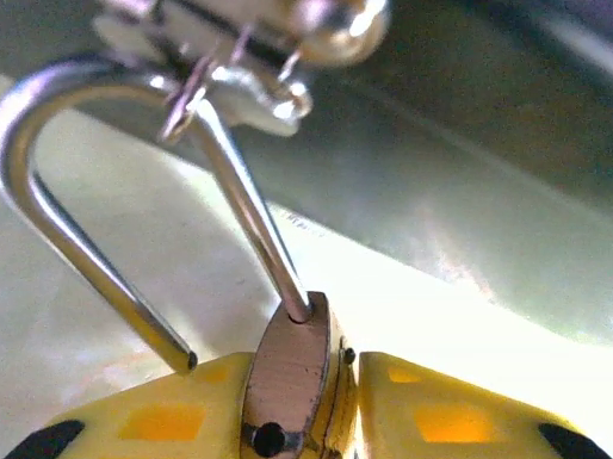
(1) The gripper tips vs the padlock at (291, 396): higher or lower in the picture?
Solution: The gripper tips are higher in the picture.
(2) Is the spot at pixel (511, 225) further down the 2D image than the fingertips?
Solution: No.
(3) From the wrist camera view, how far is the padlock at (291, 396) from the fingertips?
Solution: About 1.9 cm from the padlock at (291, 396).
